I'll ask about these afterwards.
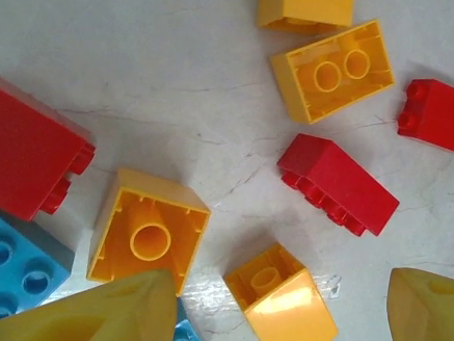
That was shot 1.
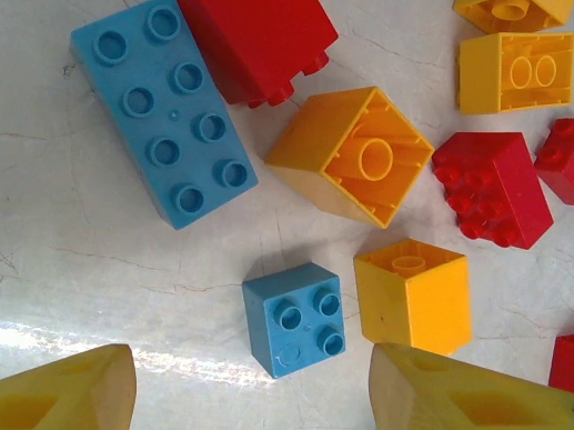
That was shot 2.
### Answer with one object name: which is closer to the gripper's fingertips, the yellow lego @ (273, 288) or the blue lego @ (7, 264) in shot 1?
The yellow lego

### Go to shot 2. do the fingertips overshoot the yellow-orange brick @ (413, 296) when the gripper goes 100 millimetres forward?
Yes

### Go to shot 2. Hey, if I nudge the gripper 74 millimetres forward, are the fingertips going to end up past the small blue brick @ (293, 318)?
Yes

